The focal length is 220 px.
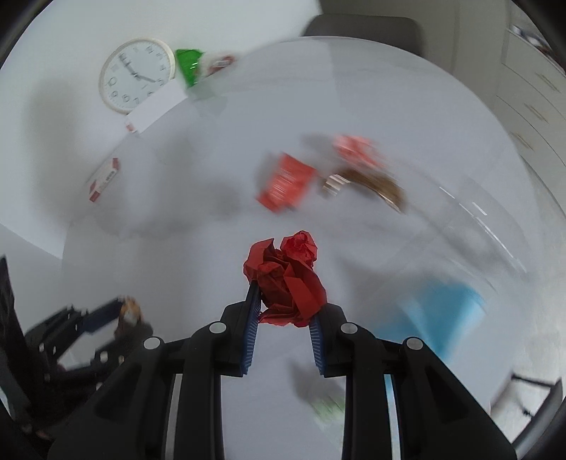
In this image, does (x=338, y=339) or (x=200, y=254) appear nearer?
(x=338, y=339)

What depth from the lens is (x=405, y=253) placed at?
0.699ft

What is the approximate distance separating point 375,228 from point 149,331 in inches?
9.77

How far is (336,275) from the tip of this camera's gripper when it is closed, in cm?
11.2

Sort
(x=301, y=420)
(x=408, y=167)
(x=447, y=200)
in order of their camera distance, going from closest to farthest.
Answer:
(x=301, y=420) → (x=447, y=200) → (x=408, y=167)

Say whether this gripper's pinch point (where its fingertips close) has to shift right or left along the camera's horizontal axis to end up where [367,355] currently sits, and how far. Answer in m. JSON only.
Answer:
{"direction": "right", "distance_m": 0.026}

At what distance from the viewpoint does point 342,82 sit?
36.7 cm

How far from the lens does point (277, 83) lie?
42.3 centimetres

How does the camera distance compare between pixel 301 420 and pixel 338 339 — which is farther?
pixel 301 420

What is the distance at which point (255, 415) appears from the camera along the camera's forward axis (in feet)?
0.589

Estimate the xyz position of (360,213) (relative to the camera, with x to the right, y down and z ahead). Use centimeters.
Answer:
(9.2, -2.3, 24.6)

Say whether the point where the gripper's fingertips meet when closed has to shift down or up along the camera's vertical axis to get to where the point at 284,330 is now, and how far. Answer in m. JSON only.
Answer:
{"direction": "down", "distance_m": 0.066}

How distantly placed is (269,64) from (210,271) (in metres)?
0.586

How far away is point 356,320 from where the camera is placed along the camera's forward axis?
0.201 m

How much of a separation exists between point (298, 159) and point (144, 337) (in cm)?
28.8

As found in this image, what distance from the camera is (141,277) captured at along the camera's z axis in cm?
29.8

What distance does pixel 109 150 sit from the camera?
573mm

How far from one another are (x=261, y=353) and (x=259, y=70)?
2.146 ft

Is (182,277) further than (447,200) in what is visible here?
Yes

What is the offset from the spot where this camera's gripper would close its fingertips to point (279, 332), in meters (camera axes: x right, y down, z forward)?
(-0.004, 0.069, 0.087)

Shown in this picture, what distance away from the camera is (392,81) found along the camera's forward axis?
33.9 centimetres

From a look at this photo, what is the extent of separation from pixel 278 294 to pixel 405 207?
0.687 feet

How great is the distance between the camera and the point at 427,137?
26.3 cm

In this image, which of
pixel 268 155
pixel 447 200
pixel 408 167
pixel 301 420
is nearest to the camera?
pixel 301 420

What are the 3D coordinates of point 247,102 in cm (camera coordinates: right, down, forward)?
(-7.7, -28.9, 41.6)

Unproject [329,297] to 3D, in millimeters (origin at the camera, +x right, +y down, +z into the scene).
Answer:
(49, 67, 218)

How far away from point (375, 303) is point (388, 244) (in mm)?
67
